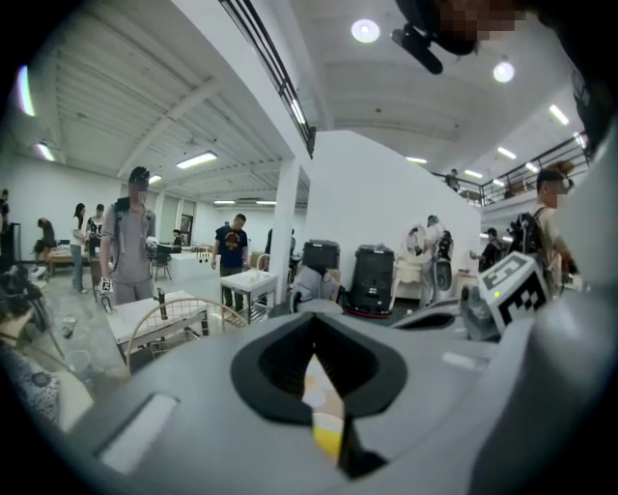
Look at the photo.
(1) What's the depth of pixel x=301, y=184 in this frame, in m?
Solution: ~3.752 metres.
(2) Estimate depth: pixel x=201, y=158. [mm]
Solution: ~1927 millimetres.
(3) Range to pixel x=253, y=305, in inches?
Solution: ~86.1 inches.
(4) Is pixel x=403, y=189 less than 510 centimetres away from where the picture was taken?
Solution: Yes.
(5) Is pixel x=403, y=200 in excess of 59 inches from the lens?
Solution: Yes.
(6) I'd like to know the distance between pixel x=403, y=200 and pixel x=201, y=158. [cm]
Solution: ~382.7 centimetres.
